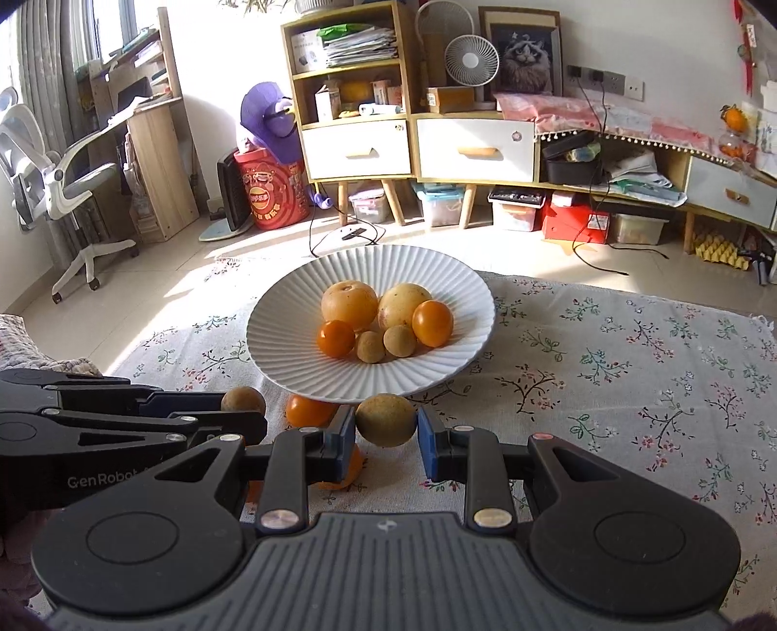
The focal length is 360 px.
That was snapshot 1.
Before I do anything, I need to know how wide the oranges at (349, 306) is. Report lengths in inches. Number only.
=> 1.9
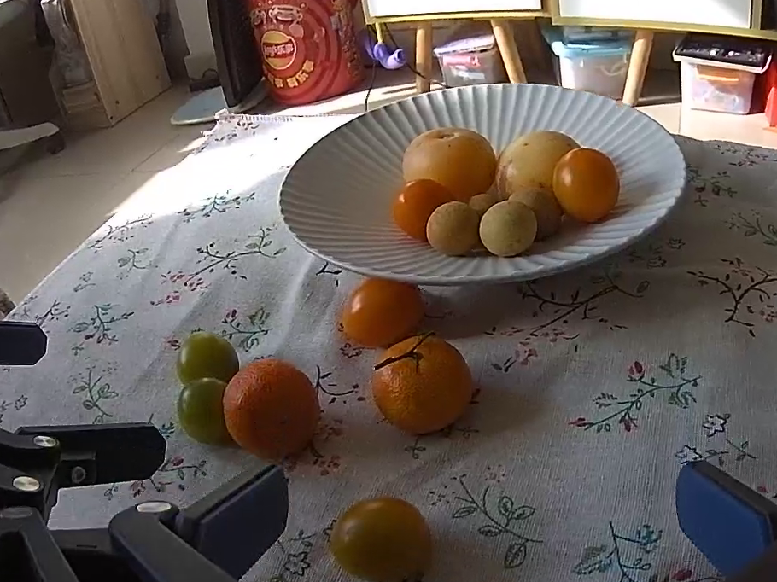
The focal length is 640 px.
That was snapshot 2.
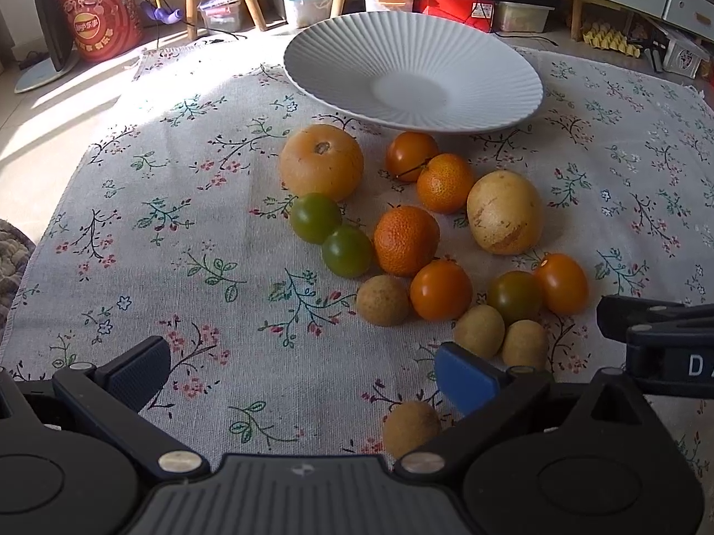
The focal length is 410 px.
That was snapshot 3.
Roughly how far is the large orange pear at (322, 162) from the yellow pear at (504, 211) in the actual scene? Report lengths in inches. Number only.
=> 4.1
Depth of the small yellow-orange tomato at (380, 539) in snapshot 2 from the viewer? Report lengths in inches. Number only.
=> 7.3
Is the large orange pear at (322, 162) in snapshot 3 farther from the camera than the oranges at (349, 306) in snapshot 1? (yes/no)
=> no
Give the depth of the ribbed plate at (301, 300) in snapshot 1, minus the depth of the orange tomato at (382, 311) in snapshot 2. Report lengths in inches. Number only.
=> 2.8
